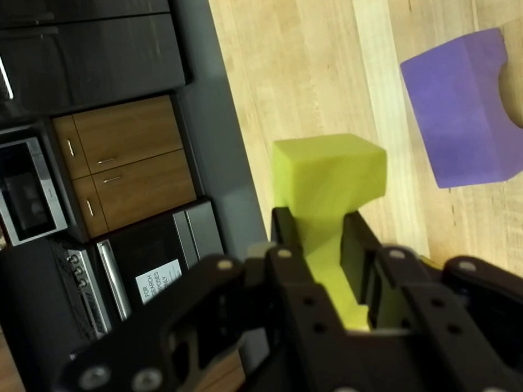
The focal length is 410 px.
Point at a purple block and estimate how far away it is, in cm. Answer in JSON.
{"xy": [462, 113], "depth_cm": 21.1}
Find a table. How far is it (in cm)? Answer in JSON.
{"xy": [310, 59], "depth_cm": 33.8}
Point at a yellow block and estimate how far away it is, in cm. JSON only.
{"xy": [334, 165], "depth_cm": 15.3}
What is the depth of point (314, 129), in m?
0.36
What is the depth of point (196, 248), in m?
2.73
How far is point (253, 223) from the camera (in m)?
2.52
